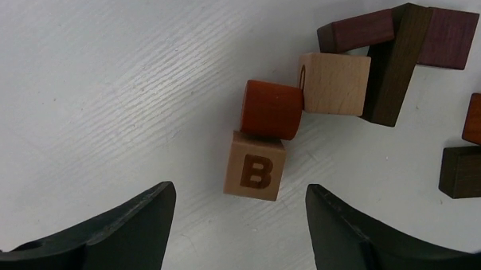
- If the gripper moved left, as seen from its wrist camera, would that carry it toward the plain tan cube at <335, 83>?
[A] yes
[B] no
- B
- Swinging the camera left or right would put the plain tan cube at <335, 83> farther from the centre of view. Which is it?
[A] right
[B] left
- B
